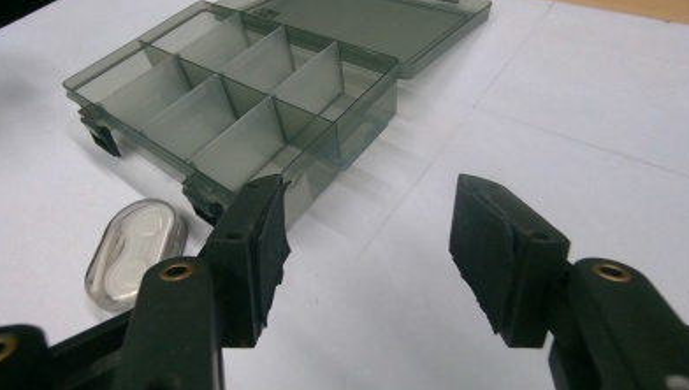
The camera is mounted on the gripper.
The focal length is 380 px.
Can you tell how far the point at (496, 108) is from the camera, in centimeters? The depth is 25.3 cm.
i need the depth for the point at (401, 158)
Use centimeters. 23.5 cm or so.
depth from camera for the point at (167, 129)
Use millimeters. 231 mm from the camera.
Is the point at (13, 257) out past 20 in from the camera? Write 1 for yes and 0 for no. 0
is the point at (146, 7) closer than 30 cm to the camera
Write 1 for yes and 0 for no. 0
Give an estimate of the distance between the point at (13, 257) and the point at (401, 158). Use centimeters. Approximately 24.1 cm.
